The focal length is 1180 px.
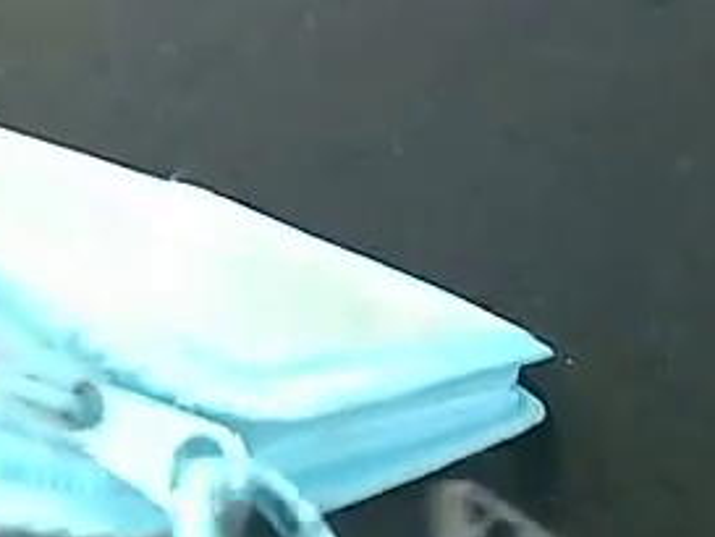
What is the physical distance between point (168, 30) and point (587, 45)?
0.137 metres

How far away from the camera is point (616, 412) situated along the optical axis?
0.288 meters

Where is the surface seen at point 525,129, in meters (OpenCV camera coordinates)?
(0.051, -0.042, 0.361)

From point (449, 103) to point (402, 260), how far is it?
0.070 metres

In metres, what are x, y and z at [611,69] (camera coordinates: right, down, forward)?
(0.082, -0.064, 0.381)

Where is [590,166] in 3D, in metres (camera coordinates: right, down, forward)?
(0.069, -0.030, 0.350)

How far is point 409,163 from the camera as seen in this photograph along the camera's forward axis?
0.350 meters

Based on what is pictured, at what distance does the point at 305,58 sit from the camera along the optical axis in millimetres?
384

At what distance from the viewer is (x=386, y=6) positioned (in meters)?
0.403

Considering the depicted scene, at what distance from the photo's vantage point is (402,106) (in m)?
0.367

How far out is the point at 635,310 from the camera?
1.019ft

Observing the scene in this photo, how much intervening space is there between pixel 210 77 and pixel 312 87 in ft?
0.107

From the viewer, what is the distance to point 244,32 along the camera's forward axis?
1.287 feet

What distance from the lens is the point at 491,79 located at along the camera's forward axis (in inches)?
14.84

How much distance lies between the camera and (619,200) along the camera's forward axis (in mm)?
340
